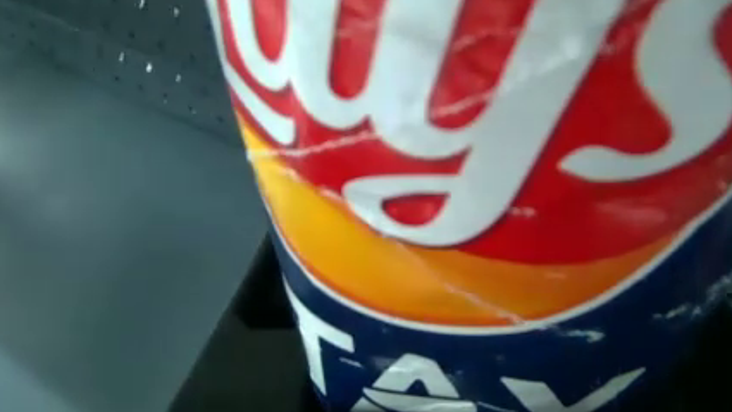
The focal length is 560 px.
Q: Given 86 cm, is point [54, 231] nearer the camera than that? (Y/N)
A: Y
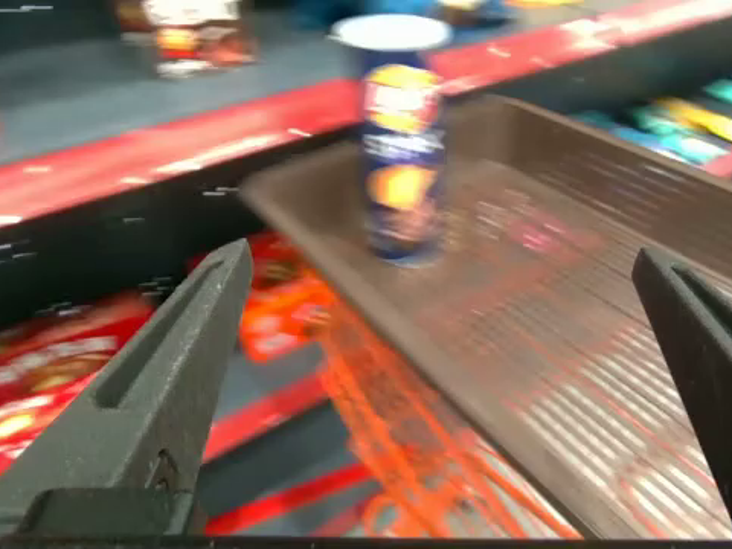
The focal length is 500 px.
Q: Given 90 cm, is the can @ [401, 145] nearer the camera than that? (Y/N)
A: Y
